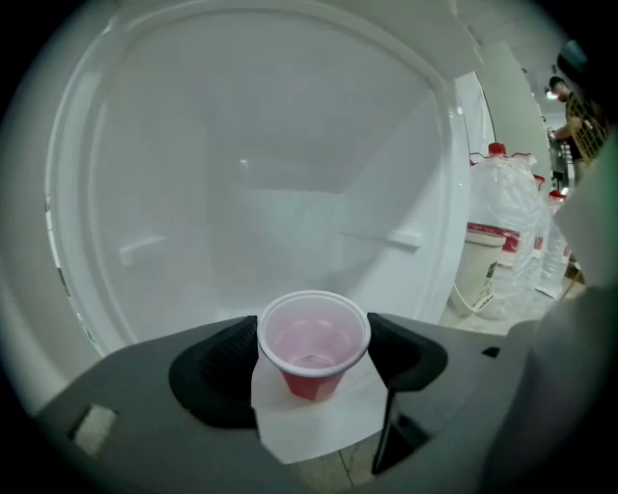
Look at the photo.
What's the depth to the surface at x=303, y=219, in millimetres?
Maybe 220mm.
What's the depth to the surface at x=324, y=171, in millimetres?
Maybe 210mm.
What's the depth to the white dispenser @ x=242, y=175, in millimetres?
Maybe 181mm.
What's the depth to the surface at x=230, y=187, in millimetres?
Maybe 180mm.
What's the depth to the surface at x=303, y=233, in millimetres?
Maybe 225mm.
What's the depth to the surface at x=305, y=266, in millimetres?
Maybe 238mm.
